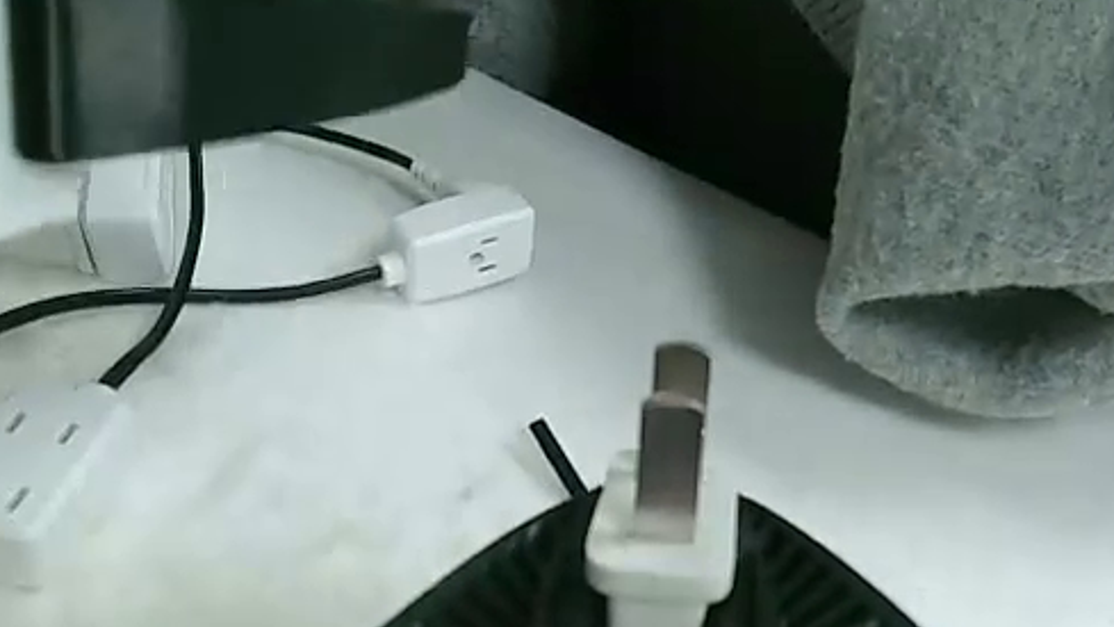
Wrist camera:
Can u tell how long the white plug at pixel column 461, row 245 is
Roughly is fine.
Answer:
6 centimeters.
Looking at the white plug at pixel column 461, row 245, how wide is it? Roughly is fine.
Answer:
3 centimeters.
